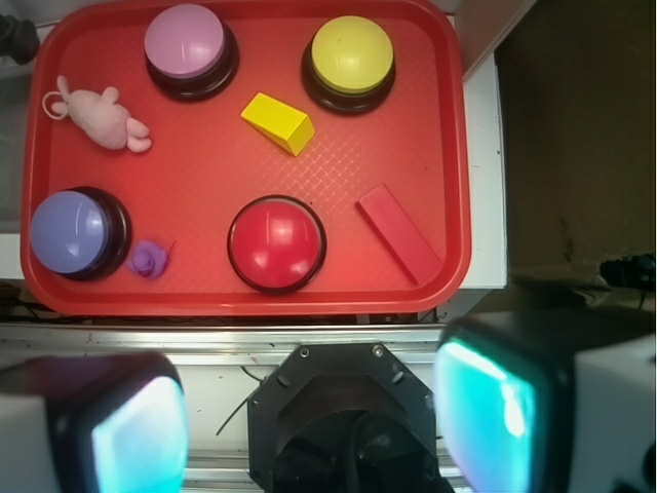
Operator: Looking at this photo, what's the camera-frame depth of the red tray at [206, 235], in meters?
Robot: About 0.316 meters.
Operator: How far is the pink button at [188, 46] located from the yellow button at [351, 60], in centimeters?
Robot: I'd say 14.7 centimeters.
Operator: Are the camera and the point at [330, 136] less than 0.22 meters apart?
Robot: no
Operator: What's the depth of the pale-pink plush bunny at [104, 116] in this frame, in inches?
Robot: Somewhere near 11.6 inches.
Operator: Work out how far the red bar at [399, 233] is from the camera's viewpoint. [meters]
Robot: Roughly 0.317 meters from the viewpoint.
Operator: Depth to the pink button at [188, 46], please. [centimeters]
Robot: It's roughly 29.2 centimeters from the lens.
